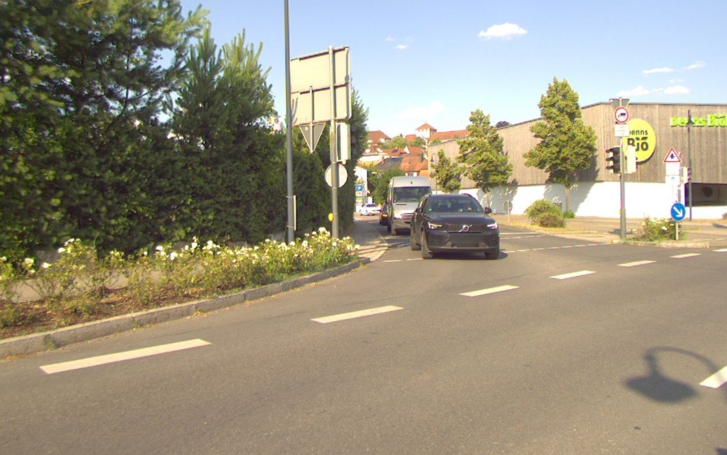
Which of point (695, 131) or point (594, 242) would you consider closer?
point (594, 242)

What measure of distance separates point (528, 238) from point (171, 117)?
569 inches

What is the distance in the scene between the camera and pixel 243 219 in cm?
1388

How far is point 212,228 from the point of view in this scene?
12.4m

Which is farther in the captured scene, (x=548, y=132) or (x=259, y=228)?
(x=548, y=132)

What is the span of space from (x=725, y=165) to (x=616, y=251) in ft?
118

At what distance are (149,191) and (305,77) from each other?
6036 mm

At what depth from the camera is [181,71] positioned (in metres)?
10.7

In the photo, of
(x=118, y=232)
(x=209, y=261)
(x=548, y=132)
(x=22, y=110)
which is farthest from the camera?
(x=548, y=132)

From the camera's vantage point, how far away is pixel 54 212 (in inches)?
393

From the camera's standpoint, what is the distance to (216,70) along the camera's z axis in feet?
41.1

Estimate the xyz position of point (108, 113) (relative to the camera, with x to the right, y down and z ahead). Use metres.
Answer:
(-4.43, -1.90, 9.39)

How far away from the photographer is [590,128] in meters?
40.0

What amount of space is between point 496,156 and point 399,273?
4049 centimetres

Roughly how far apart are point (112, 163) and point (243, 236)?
14.4 ft

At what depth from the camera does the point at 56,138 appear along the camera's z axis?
9001 millimetres

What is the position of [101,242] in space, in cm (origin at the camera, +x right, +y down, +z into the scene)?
(-474, 27, 986)

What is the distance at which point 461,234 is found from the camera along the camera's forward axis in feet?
45.2

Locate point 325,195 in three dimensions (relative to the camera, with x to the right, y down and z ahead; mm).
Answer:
(-1324, -1060, 19340)

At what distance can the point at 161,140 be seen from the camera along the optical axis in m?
10.9

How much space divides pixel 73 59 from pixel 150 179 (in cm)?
253

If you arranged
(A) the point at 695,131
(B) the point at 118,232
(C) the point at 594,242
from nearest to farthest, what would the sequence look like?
(B) the point at 118,232 < (C) the point at 594,242 < (A) the point at 695,131

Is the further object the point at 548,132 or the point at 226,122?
the point at 548,132
